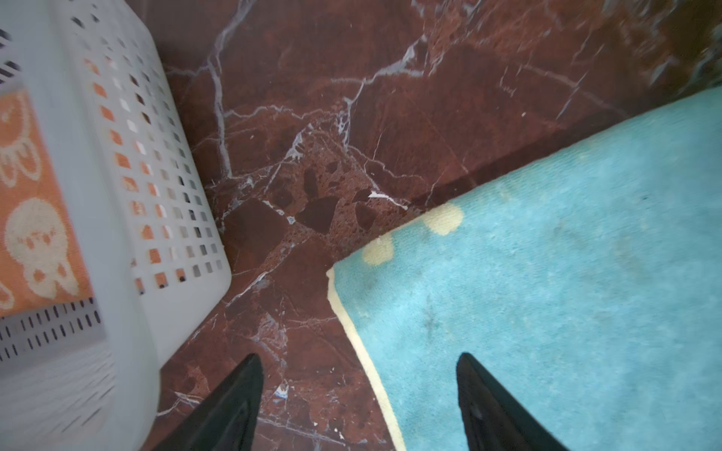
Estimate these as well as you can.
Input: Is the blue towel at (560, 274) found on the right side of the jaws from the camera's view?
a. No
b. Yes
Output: b
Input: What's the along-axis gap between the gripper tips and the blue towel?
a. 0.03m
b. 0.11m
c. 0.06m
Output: c
